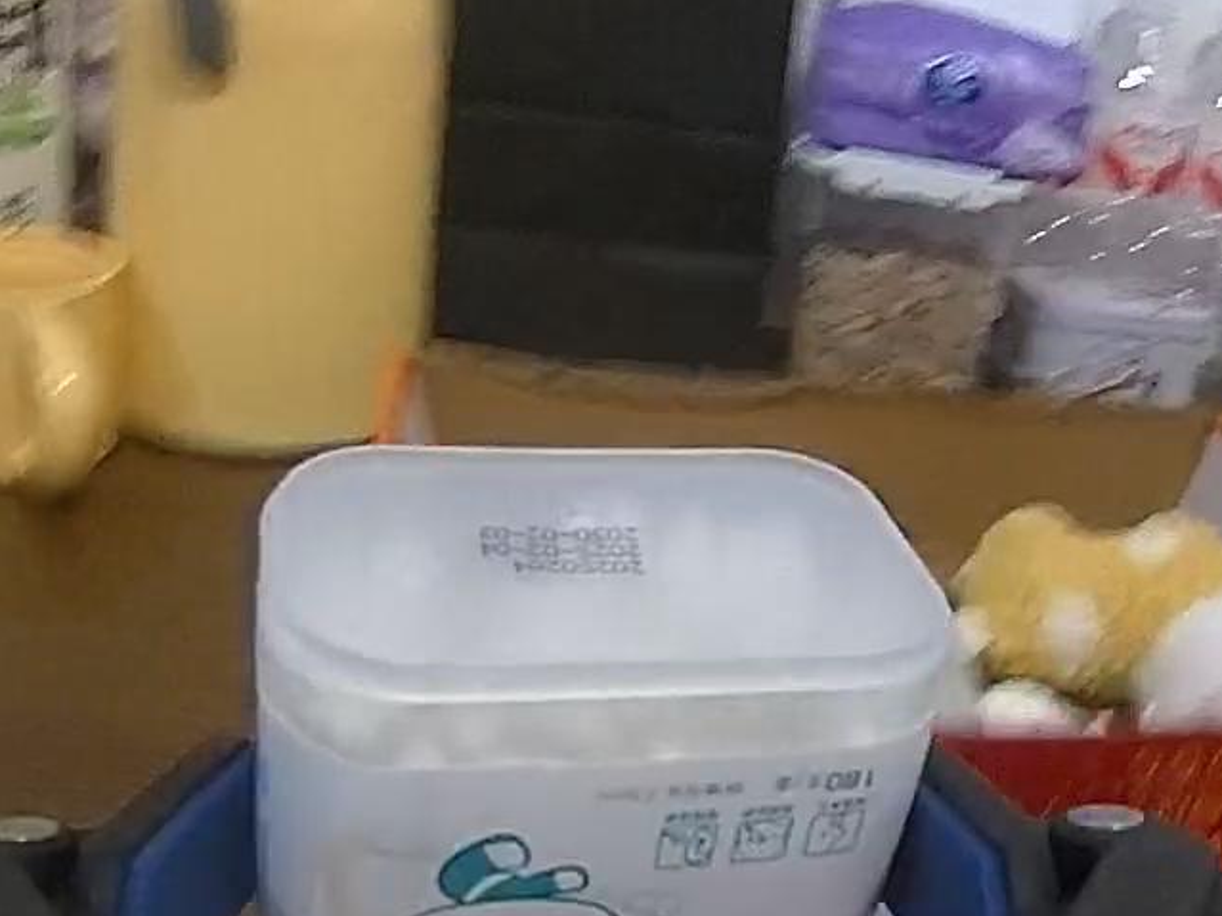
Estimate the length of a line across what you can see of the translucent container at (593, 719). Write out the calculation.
Real size ≈ 5.5 cm
Edge pixels: (261, 796), (910, 800)
Size in pixels = √((910 - 261)² + (800 - 796)²) = 649 px
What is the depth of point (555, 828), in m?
0.112
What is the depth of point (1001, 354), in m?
0.742
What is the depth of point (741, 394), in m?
0.518
